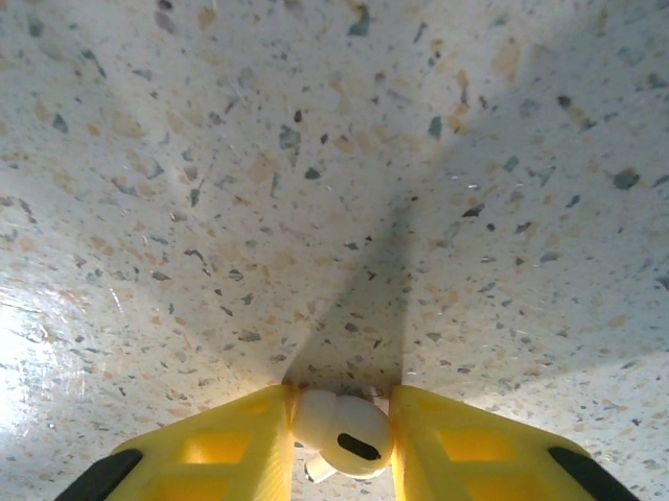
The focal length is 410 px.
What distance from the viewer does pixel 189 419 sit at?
0.073 metres

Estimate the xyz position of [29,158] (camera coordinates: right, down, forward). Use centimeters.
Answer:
(-4.6, -1.5, 6.1)

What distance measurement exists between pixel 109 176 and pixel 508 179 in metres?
0.061

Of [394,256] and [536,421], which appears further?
[536,421]

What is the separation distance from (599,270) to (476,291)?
21 millimetres

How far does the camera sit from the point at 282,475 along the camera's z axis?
0.075 meters

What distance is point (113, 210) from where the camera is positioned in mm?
66

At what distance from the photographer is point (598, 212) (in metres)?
0.065

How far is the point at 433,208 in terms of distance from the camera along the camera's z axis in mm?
65

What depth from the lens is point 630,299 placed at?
7.5 centimetres

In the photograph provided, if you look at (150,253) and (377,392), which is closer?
(150,253)

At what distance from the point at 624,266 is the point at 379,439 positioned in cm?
5.7

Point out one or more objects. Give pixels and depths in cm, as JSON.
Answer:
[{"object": "speckled table", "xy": [314, 157], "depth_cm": 6.1}]

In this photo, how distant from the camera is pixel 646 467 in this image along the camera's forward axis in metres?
0.107

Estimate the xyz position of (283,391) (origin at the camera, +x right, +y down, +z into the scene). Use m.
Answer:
(-0.011, 0.029, 0.085)

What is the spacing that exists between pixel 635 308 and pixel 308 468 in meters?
0.080

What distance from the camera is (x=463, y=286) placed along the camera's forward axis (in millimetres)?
74
